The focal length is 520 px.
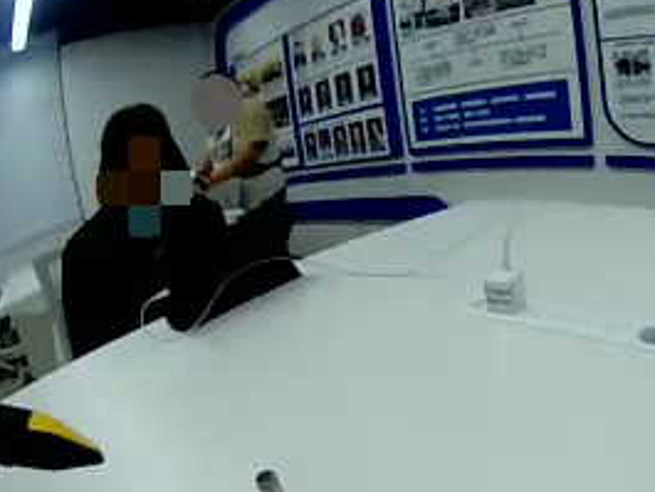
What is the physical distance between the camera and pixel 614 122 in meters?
1.985

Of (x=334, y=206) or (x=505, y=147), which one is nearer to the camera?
(x=505, y=147)

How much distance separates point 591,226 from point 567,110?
1.597 metres

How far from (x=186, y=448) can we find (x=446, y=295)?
1.158 feet

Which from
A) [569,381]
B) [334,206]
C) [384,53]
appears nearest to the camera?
[569,381]

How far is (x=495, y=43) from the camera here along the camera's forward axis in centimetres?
238.8

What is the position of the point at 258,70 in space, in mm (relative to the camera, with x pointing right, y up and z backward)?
(-663, 1490, -4275)

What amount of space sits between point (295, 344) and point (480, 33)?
2.356 m

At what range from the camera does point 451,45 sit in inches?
103.09

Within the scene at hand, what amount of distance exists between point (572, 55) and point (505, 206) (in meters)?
1.391

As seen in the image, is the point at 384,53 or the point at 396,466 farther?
the point at 384,53

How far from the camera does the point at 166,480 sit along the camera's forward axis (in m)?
0.361

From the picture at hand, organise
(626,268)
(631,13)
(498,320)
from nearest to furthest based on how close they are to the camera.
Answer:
1. (498,320)
2. (626,268)
3. (631,13)

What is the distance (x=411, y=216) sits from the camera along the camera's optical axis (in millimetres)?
3260

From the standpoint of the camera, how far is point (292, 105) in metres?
3.976

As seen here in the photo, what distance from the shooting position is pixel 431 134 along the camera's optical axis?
291.6 cm

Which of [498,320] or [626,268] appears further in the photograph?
[626,268]

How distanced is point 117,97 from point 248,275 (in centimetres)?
436.4

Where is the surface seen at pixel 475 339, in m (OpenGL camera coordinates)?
(0.139, -0.088, -0.470)

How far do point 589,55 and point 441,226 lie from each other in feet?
5.061

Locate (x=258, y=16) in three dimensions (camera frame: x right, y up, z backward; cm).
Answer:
(-70.3, 193.5, -411.0)

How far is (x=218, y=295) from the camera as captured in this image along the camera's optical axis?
0.770 metres

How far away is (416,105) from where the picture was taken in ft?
9.661
